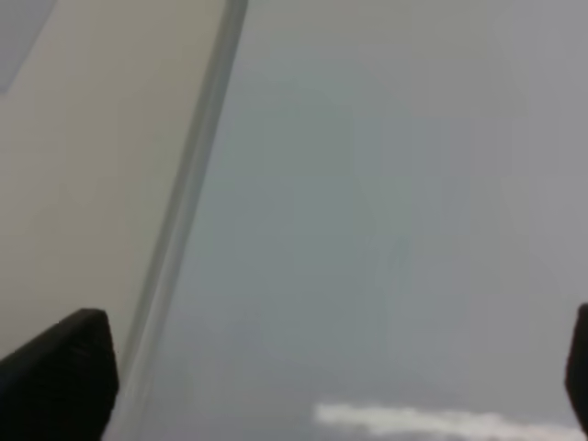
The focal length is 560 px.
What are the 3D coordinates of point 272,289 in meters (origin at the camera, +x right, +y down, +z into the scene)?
(-0.017, 0.059, 0.453)

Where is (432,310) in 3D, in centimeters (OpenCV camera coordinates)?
(10.5, 7.0, 42.2)

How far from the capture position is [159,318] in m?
0.462

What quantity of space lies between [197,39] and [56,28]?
0.128m

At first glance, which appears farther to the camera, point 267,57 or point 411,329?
point 267,57

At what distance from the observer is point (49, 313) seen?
0.469m

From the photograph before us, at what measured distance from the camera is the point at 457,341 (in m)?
0.411

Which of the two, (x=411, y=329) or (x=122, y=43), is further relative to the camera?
(x=122, y=43)

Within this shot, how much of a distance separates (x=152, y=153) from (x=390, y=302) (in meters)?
0.255

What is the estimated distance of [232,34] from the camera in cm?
55.6

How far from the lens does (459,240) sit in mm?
436

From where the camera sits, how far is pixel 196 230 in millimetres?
485

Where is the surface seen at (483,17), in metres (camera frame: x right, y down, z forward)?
(0.170, -0.178, 0.503)

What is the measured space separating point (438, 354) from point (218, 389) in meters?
0.169

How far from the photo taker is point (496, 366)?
0.401 metres

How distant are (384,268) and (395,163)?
3.57 inches

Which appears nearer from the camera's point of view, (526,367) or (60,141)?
(526,367)

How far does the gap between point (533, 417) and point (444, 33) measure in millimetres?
325

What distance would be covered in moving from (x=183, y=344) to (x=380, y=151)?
0.228 meters

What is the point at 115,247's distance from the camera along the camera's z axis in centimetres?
49.1

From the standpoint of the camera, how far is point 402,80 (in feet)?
1.623
